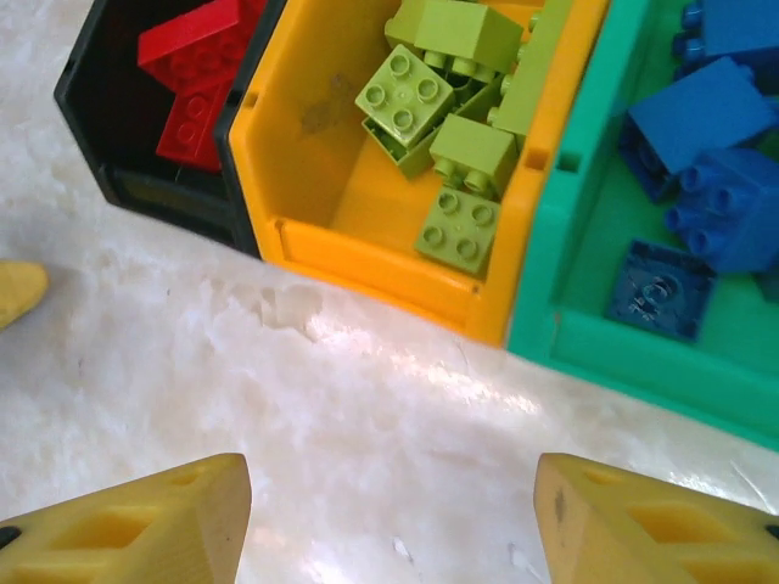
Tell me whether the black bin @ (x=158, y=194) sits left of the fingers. yes
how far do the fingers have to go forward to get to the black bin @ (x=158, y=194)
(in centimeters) 18.2 cm
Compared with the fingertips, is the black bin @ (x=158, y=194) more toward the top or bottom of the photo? top
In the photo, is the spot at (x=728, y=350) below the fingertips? no
